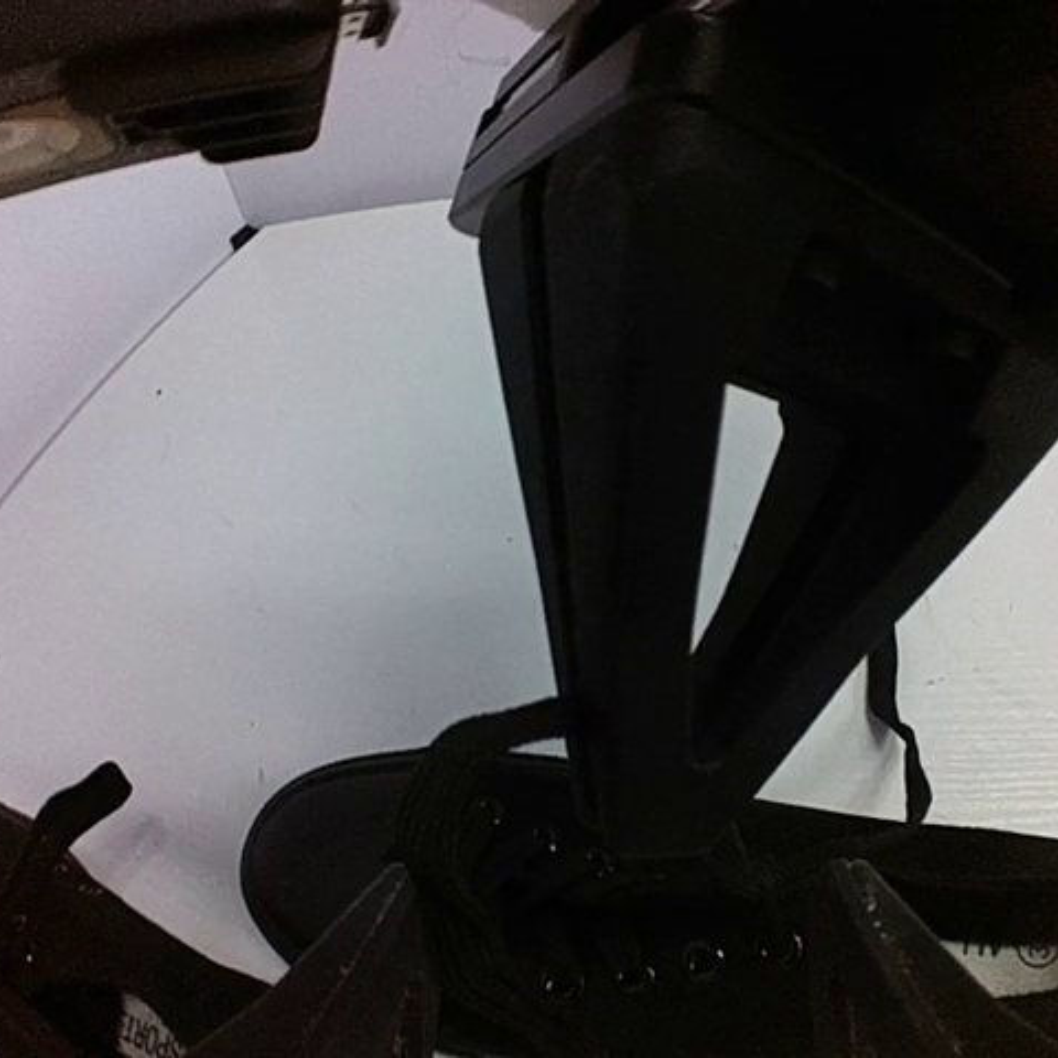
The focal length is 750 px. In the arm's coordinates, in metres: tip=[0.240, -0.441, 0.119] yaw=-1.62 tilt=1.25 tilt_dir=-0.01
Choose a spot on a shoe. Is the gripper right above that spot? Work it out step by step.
Shoe: pixel (569, 948)
Spot straight below the gripper: (637, 895)
Error right in the picture ≈ -0.023 m
Error up in the picture ≈ 0.008 m (measured in the arm's xy plane; from this camera angle, the point appears below the landing spot)
Picture right, in the arm's axes = (cos(yaw), sin(yaw)) = (cos(-1.62), sin(-1.62)) = (-0.049, -0.999)
Picture up, in the arm's axes = (-sin(yaw), cos(yaw)) = (0.999, -0.049)
Move = error right · picture right + error up · picture up = -0.023 · (-0.049, -0.999) + 0.008 · (0.999, -0.049) = (0.009, 0.023) m
Goal = tip + move = (0.240, -0.441) + (0.009, 0.023) = (0.249, -0.418) m
Length of the move = √(0.009² + 0.023²) = 0.025 m
Lined up (within 0.02 m)? 0.025 ≥ 0.02, so no
